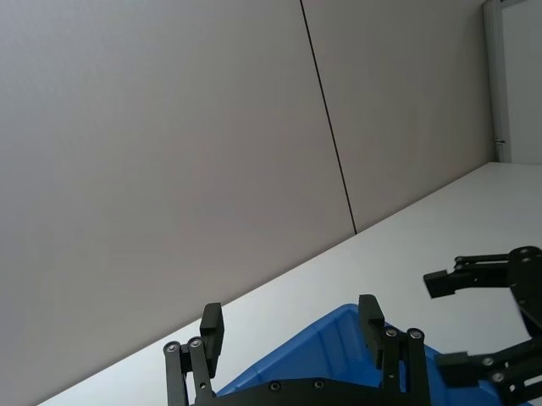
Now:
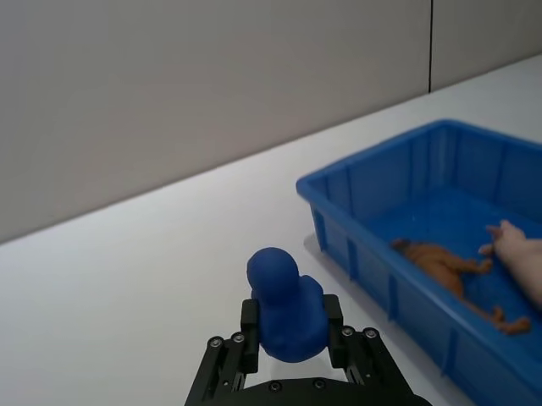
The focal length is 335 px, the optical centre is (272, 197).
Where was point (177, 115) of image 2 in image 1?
[114, 302]
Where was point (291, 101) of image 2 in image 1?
[227, 267]
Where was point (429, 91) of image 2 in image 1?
[355, 233]
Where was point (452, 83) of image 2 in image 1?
[375, 221]
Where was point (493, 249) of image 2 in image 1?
out of view
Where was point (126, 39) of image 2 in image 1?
[61, 246]
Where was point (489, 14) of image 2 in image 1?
[390, 165]
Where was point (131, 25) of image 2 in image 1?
[66, 234]
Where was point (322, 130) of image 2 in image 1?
[261, 286]
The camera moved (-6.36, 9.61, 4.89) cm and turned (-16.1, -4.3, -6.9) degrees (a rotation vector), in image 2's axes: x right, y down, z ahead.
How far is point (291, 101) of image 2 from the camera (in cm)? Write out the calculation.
Match in image 1: (227, 267)
Lens distortion: small
Corrected for the turn = (227, 267) rotated by (16.1, 4.3, 6.9) degrees = (251, 168)
Parallax in y = 168 - 101 = 67 px
Pixels from centre = 168 - 197 = -29 px
Depth = (focal length * move down - pixels from centre * move ahead) / parallax = (335 * 9.61 - (-29) * 4.89) / 67 = (3219.35 - (-141.81)) / 67 = 3361.16 / 67 = 50.2 cm
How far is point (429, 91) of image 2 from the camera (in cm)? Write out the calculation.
Match in image 1: (355, 233)
Lens distortion: small
Corrected for the turn = (355, 233) rotated by (16.1, 4.3, 6.9) degrees = (384, 150)
Parallax in y = 150 - 91 = 59 px
Pixels from centre = 150 - 197 = -47 px
Depth = (focal length * move down - pixels from centre * move ahead) / parallax = (335 * 9.61 - (-47) * 4.89) / 59 = (3219.35 - (-229.83)) / 59 = 3449.18 / 59 = 58.5 cm
